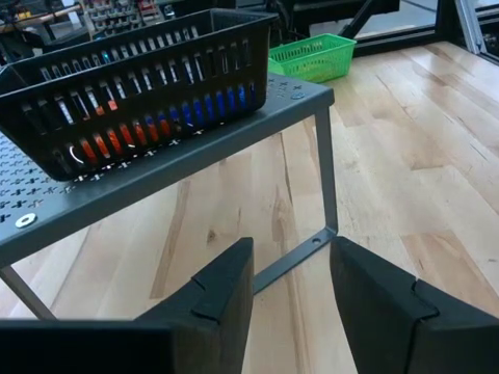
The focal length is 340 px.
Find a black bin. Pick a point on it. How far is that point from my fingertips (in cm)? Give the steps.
Where the fingertips would meet: at (294, 249), depth: about 11.0 cm
Black bin: at (99, 100), depth: about 16.0 cm
Forward = object depth - fingertip depth = 16.0 - 11.0 = 5.0 cm
Right of the fingertips: about -8.8 cm
Down from the fingertips: about -6.2 cm
Straight-line distance = sqrt(forward^2 + right^2 + down^2) = sqrt(5.0^2 + (-8.8)^2 + (-6.2)^2) = 11.9 cm
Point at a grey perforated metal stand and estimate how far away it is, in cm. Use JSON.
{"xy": [36, 208], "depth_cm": 16.6}
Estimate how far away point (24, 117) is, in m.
0.147
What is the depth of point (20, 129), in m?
0.148
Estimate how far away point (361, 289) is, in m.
0.081
